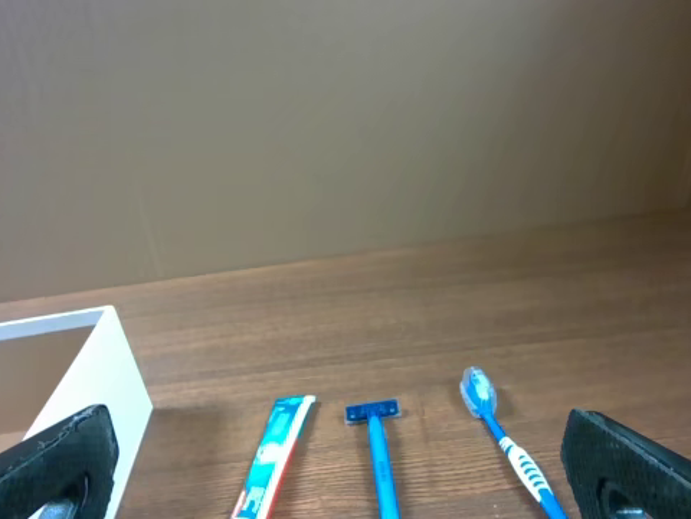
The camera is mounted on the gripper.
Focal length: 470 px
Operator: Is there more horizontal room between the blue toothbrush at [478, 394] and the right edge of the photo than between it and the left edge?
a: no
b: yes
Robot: a
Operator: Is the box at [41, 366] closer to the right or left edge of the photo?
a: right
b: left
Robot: b
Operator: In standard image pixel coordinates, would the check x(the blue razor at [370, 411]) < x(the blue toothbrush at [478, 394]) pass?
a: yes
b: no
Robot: a
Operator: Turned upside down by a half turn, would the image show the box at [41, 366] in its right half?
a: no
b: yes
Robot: b
